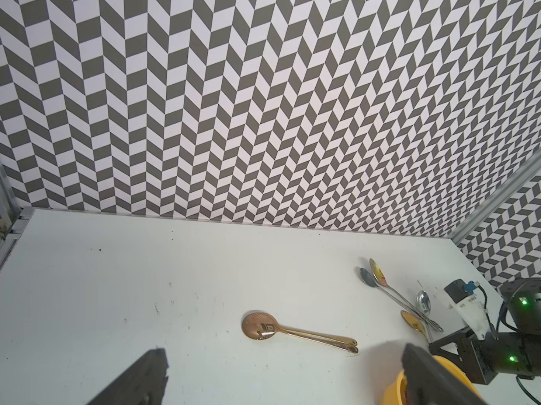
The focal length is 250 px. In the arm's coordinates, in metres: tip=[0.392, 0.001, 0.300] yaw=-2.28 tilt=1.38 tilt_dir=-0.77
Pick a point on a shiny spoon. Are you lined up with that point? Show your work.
Shiny spoon: pixel (259, 325)
Where the gripper would land, going straight down: below the picture
Error right in the picture ≈ 0.081 m
Error up in the picture ≈ 0.163 m
Picture right, in the arm's axes = (cos(yaw), sin(yaw)) = (cos(-2.28), sin(-2.28)) = (-0.651, -0.759)
Picture up, in the arm's axes = (-sin(yaw), cos(yaw)) = (0.759, -0.651)
Move = error right × picture right + error up × picture up = 0.081 × (-0.651, -0.759) + 0.163 × (0.759, -0.651) = (0.071, -0.168) m
New position = tip + move = (0.392, 0.001) + (0.071, -0.168) = (0.463, -0.167) m
Length of the move = √(0.071² + (-0.168)²) = 0.182 m
Lined up (within 0.02 m)? 0.182 ≥ 0.02, so no
